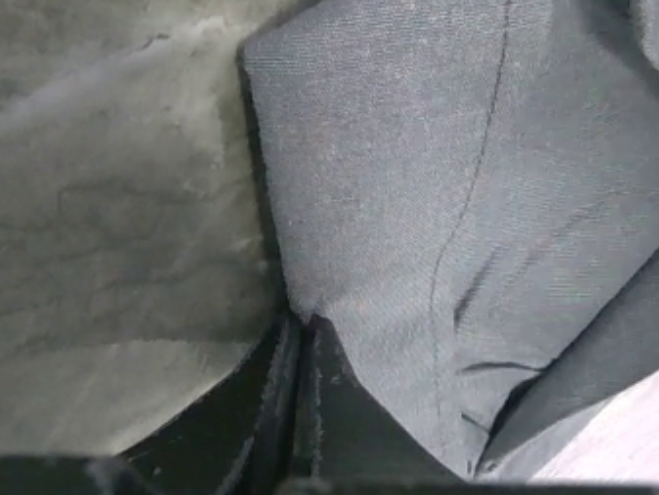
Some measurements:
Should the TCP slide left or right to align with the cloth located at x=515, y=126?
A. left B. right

B.

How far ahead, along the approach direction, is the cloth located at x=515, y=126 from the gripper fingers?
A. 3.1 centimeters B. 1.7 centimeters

A.

